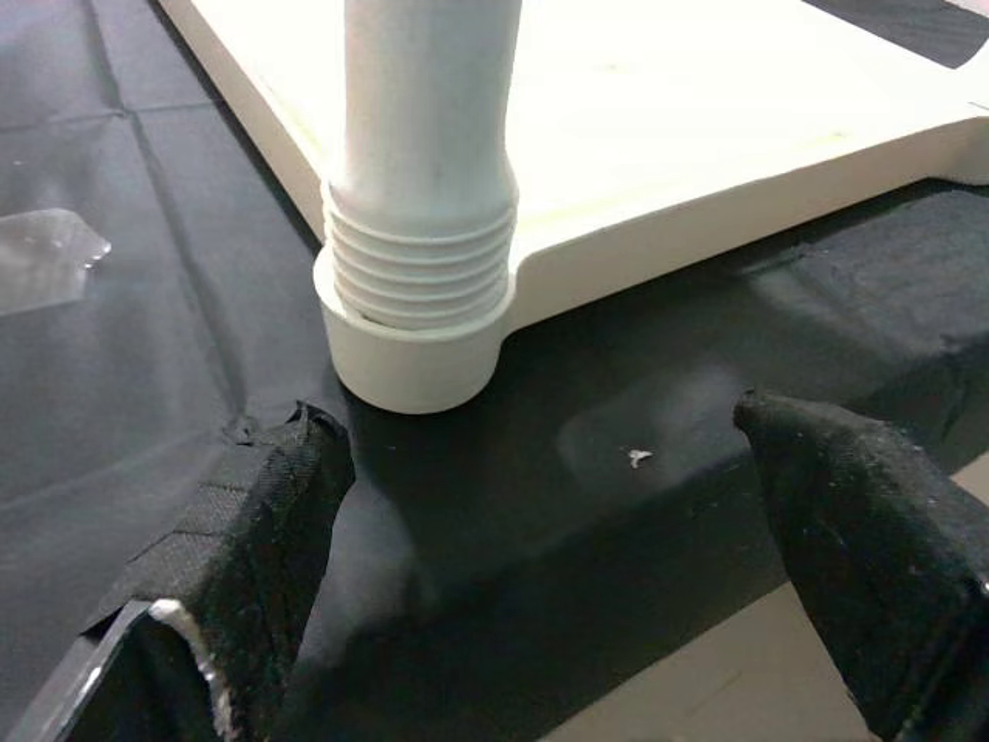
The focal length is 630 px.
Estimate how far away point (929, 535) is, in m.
0.065
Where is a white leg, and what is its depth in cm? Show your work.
Pixel: (413, 286)
Endpoints: (327, 199), (515, 208)
Size in pixels = √((515 − 327)² + (208 − 199)²) = 188 px
True size ≈ 4.5 cm
Depth = focal length × true size / size in pixels = 630 × 4.5 / 188 = 15.1 cm
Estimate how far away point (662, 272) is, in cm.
24.7
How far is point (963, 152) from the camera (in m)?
0.330
